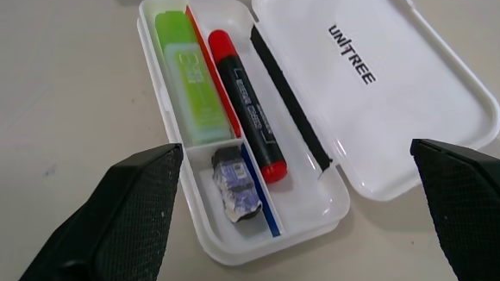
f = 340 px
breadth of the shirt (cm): not in frame
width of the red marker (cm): 1.7
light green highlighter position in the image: [191, 75]
